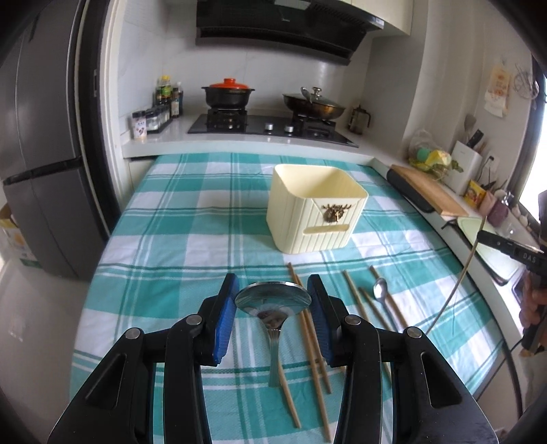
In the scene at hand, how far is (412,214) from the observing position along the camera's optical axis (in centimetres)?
59.2

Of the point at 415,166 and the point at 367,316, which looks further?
the point at 415,166

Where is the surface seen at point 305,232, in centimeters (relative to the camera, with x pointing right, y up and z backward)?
(5.9, -1.1, -36.6)

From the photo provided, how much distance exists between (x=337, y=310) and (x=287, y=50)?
128.3 cm

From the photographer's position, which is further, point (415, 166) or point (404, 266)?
point (415, 166)

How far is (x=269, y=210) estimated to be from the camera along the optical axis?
43.3 cm

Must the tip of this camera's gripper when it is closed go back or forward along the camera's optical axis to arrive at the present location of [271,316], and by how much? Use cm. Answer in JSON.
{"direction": "back", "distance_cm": 3.2}

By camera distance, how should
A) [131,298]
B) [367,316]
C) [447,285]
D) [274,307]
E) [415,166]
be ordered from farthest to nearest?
[415,166]
[447,285]
[367,316]
[131,298]
[274,307]

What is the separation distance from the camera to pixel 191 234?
1.299 ft

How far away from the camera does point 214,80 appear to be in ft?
3.182

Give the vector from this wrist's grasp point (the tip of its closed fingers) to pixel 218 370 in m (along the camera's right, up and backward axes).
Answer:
(-0.068, -0.148, -0.086)

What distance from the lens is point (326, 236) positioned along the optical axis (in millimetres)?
386

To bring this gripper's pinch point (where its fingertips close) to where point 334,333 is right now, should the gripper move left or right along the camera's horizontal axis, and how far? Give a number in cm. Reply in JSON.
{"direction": "right", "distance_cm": 2.4}

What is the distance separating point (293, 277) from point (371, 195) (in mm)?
452

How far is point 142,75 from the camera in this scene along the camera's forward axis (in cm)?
61.8

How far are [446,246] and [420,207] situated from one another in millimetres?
161

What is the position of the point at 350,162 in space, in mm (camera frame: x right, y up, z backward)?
(334, 271, -819)

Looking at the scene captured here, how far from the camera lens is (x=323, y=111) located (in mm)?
843

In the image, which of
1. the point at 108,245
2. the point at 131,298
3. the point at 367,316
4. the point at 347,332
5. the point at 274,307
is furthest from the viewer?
the point at 108,245

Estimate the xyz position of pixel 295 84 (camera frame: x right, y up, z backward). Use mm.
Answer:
(144, 857, -1068)

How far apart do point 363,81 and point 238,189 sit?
1.241 metres

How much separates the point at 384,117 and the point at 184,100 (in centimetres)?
116.6

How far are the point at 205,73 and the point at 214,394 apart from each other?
1.344 metres

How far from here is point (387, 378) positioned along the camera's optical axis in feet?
0.699

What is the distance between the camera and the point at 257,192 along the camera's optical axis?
55.1 cm

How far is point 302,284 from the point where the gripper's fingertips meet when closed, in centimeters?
22.1
